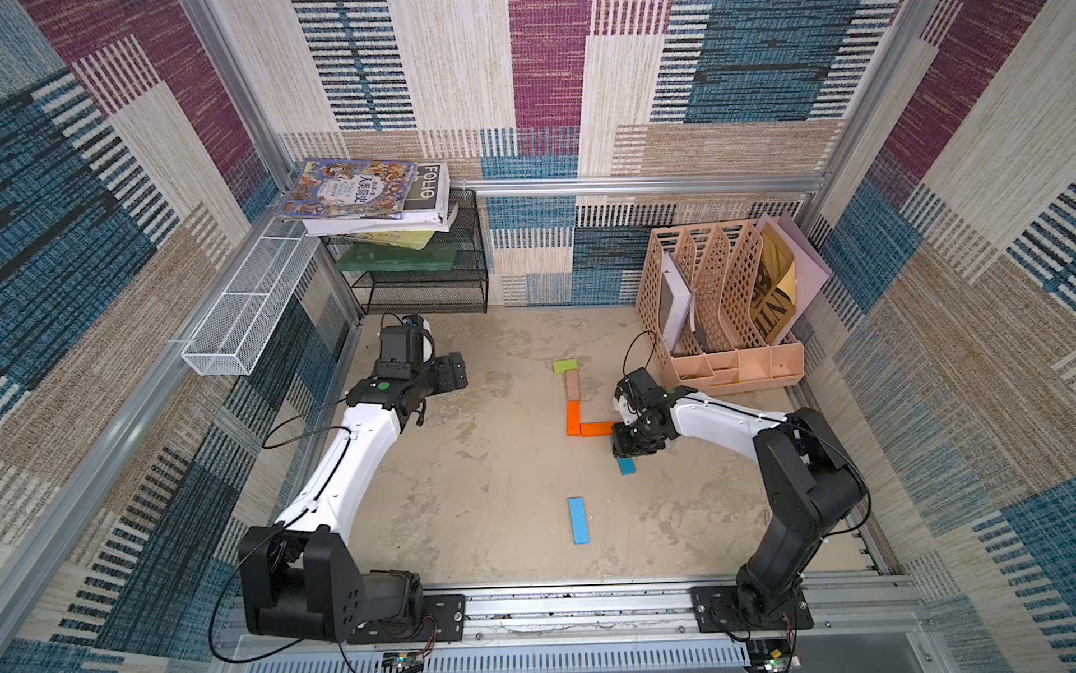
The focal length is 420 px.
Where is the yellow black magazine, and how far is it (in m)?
(774, 300), 0.995 m
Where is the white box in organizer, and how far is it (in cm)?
(675, 295), 96.0 cm
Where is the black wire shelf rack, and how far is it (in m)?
(380, 293), 1.210 m
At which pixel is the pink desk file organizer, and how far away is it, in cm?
(702, 327), 115.0 cm
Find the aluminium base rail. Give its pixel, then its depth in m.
(859, 615), 0.757 m
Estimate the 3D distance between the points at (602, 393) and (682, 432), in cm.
38.2
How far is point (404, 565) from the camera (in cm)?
81.2
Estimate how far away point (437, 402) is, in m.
1.038
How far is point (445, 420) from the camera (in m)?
1.010
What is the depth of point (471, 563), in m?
0.810
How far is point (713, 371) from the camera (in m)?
0.973
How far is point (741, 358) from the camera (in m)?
1.010
